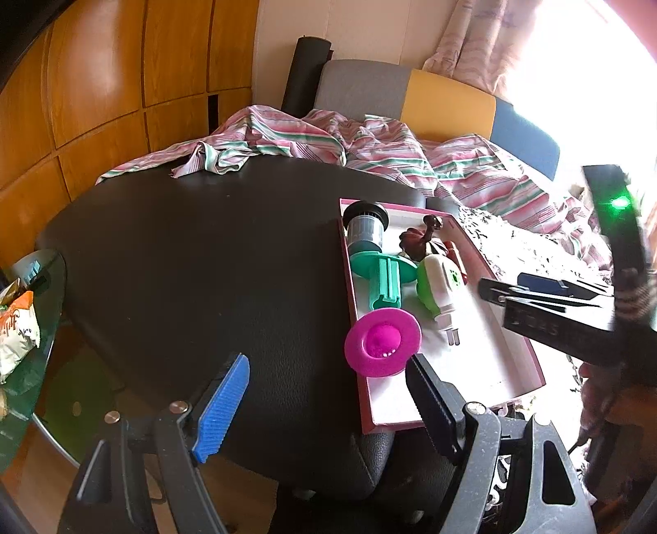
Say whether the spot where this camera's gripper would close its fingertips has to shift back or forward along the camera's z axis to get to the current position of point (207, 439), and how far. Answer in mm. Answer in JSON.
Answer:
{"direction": "back", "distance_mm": 66}

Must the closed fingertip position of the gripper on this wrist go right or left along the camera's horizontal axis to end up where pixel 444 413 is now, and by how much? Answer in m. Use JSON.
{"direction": "right", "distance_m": 0.041}

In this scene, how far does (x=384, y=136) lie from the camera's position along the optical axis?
713 mm

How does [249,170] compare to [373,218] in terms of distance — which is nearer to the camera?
[373,218]

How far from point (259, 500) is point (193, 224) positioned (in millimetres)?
358

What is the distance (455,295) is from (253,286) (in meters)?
0.21

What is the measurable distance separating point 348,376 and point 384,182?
0.44 meters

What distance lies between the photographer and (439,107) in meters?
0.74

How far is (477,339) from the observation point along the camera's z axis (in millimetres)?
235

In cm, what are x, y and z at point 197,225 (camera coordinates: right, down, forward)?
(-19.4, -9.4, 33.6)

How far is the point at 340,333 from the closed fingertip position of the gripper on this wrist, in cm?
10.7

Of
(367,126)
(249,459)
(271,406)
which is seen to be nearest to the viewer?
(249,459)

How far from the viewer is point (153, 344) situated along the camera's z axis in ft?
0.66

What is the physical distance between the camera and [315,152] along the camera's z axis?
604 mm

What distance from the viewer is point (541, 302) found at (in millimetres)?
108

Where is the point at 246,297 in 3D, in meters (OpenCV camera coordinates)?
(-0.083, 0.010, 0.255)

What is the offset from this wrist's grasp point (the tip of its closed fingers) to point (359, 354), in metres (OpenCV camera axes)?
(0.024, 0.013, 0.046)

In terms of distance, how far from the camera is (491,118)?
26.95 inches

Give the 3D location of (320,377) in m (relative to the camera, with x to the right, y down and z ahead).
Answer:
(-0.005, 0.075, 0.205)

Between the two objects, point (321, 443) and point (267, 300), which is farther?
point (267, 300)

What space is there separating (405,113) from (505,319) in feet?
3.29

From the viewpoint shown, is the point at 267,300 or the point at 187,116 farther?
the point at 187,116

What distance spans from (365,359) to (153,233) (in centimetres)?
35.2

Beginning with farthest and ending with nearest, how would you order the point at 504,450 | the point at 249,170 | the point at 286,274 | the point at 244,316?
the point at 249,170 > the point at 286,274 > the point at 244,316 > the point at 504,450

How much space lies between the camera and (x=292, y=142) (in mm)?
564

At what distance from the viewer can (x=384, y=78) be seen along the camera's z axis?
74.8cm
